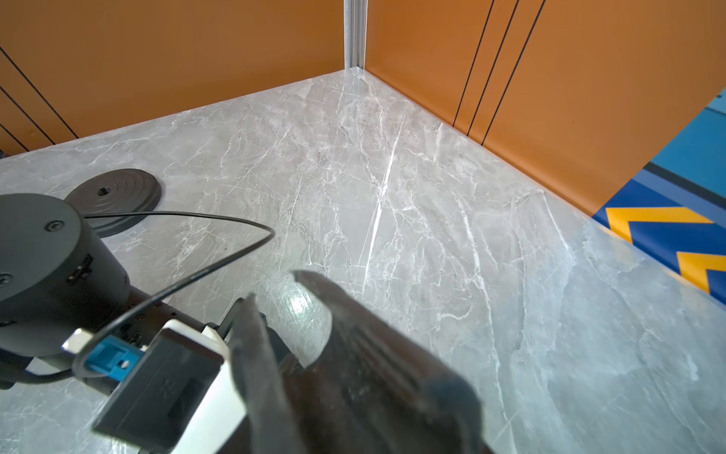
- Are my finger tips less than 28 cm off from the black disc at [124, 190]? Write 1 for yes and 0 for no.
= 0
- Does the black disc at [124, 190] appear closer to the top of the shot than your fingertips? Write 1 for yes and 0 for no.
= 1
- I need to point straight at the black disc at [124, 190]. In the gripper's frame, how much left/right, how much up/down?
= 31.5 cm left, then 3.0 cm down
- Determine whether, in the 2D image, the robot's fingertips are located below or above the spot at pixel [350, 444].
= above
